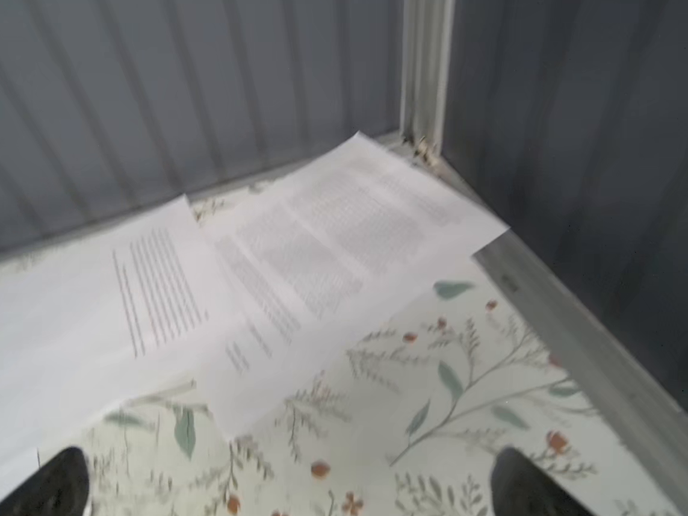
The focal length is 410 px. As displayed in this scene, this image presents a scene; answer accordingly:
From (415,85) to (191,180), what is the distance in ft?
0.960

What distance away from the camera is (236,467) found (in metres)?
0.263

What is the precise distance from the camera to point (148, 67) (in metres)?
0.382

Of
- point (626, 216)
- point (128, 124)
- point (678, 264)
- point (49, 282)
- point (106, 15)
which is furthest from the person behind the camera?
point (128, 124)

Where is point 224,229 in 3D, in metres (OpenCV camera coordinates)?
(-0.128, -0.029, 0.411)

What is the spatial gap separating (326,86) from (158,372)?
0.339 metres

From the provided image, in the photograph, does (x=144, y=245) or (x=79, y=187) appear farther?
(x=79, y=187)

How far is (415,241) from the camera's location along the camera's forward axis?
0.383m

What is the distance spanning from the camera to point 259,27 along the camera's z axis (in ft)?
1.310

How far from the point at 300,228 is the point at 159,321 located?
0.155 meters

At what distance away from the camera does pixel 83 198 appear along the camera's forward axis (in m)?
0.441

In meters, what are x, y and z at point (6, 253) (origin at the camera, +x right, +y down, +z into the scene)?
(-0.414, -0.005, 0.446)

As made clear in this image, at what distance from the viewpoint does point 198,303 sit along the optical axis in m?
0.351

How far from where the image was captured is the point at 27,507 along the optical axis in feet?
0.225

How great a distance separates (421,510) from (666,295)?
0.691 feet

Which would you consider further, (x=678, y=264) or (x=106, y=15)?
(x=106, y=15)

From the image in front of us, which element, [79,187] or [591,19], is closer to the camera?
[591,19]

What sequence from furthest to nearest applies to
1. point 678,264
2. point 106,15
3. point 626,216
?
point 106,15 → point 626,216 → point 678,264

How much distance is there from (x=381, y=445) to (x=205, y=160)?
35.4 cm

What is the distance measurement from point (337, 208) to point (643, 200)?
0.240 meters

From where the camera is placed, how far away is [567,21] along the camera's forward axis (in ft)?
0.991

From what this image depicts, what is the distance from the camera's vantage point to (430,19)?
17.30 inches

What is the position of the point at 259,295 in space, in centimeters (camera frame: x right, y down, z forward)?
(-7.7, 3.1, 35.2)
